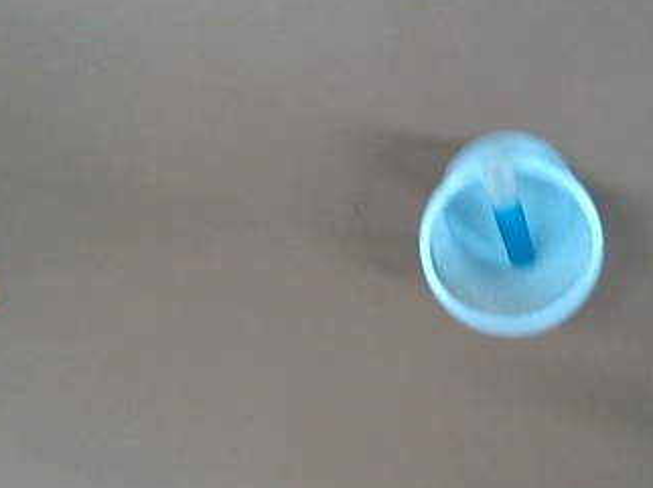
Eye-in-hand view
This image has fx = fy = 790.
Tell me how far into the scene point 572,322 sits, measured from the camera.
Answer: 49.2 cm
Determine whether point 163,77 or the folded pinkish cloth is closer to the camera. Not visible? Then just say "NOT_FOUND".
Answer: NOT_FOUND
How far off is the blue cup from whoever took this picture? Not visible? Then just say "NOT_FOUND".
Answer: 43.1 cm
